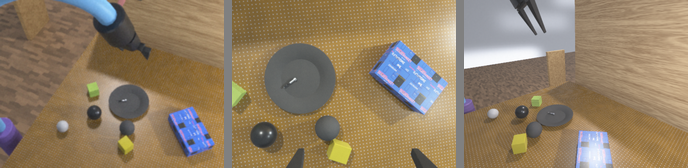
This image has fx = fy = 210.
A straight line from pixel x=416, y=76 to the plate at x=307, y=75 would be 25 centimetres long.
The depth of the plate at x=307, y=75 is 48 centimetres.
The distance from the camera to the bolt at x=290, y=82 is 47 centimetres.
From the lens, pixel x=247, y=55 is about 46 centimetres away.
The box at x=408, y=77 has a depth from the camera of 49 centimetres.
